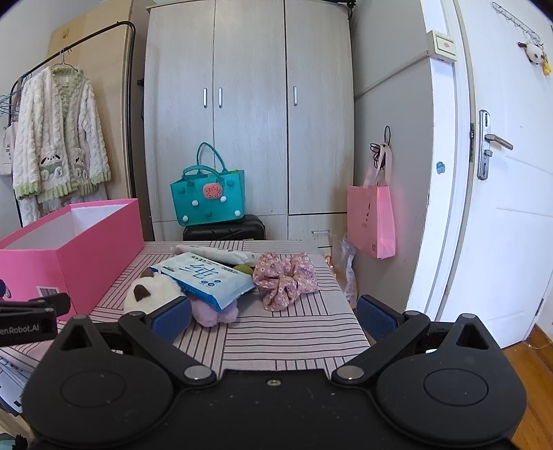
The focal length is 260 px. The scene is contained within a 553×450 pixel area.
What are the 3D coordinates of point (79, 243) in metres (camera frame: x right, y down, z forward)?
(-0.259, 0.003, 0.273)

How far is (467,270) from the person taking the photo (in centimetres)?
67.3

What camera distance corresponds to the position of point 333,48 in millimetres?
982

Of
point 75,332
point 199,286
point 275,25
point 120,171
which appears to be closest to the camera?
point 75,332

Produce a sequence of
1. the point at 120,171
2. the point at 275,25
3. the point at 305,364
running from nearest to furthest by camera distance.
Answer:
the point at 305,364
the point at 275,25
the point at 120,171

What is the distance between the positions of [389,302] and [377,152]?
0.57 meters

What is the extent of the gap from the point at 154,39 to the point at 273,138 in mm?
807

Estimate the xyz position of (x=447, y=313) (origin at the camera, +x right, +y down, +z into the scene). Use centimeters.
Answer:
(60.8, 25.2, 73.2)

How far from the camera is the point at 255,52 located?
0.96m

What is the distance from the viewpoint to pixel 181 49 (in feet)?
2.98

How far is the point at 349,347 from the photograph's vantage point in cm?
25.6

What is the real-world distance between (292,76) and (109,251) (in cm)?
108.1

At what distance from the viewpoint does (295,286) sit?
0.33 meters

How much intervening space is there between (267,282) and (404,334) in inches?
9.97

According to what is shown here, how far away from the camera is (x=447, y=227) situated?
0.65 metres

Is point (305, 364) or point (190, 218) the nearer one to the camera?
point (305, 364)

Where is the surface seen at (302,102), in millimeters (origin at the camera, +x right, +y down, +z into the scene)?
(134, -644, 1075)

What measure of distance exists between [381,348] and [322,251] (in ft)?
4.23

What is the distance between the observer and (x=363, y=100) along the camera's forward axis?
41.78 inches

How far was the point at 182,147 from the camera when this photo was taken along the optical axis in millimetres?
1083

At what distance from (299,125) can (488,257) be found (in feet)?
3.17

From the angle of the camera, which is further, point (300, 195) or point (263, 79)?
point (300, 195)

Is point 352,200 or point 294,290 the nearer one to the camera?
point 294,290
